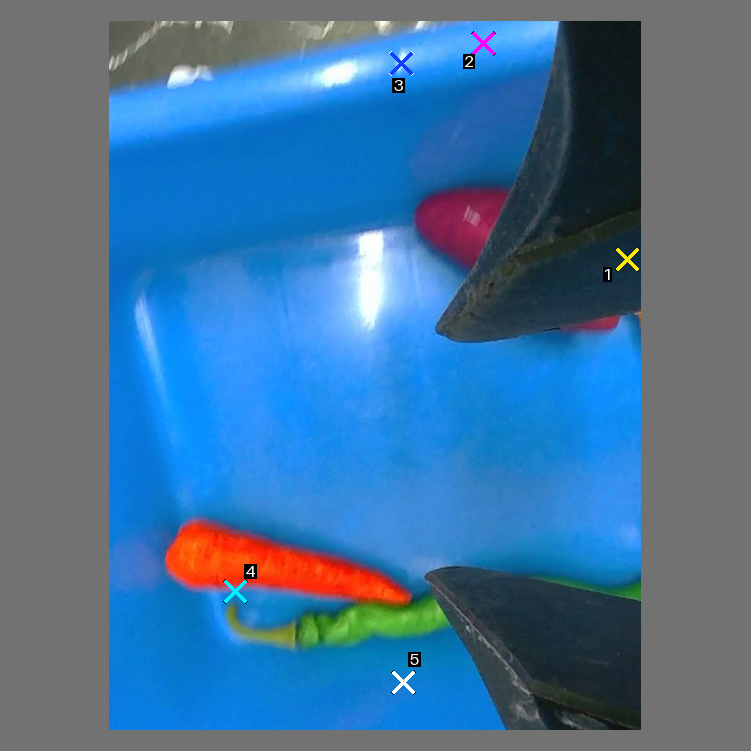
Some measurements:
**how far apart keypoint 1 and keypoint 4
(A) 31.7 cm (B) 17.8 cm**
(A)

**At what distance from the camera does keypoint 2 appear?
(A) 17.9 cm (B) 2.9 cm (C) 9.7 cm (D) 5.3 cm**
(A)

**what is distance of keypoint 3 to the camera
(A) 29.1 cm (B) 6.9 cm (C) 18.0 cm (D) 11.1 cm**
(C)

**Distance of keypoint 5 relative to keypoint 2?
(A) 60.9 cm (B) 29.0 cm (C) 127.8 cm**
(B)

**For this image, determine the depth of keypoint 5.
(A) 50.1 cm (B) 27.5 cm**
(B)

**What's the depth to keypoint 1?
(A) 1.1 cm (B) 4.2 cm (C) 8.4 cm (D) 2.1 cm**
(C)

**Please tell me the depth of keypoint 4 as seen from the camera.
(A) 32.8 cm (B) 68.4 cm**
(A)

